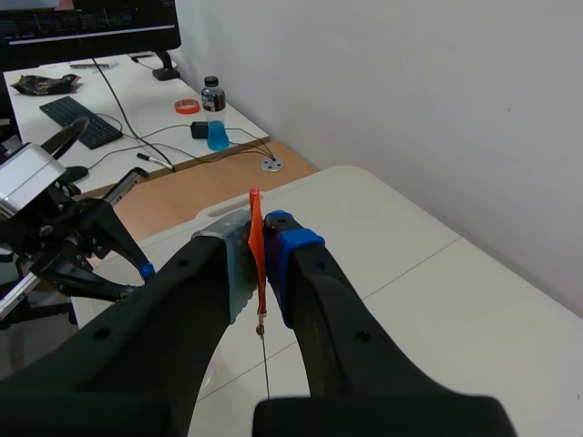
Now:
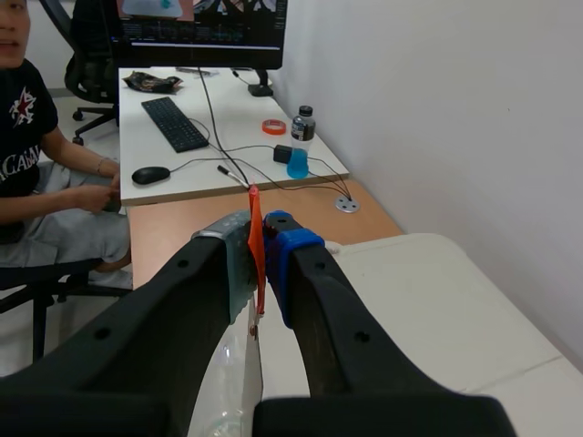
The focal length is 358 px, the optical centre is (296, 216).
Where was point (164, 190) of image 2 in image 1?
[86, 187]
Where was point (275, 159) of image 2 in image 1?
[194, 137]
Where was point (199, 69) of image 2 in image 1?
[96, 62]
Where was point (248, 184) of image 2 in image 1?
[171, 165]
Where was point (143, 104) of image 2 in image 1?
[42, 107]
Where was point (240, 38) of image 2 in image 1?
[130, 21]
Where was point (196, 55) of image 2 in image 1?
[86, 45]
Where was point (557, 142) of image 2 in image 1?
[428, 62]
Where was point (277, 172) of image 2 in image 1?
[198, 148]
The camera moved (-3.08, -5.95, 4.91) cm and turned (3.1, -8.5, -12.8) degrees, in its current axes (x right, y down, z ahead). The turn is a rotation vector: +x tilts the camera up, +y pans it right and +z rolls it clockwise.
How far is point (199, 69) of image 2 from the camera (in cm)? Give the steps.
Same point in image 1: (96, 62)
Lens distortion: small
Without the rotation = (96, 62) rotated by (-3.1, 8.5, 12.8) degrees = (197, 61)
Disparity in y = 61 − 69 = -8 px, too small to triangulate
Estimated depth ≈ 169.2 cm
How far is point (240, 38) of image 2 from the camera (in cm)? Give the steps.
Same point in image 1: (130, 21)
Lens distortion: small
Without the rotation = (130, 21) rotated by (-3.1, 8.5, 12.8) degrees = (235, 30)
Disparity in y = 30 − 38 = -8 px, too small to triangulate
Estimated depth ≈ 125.6 cm
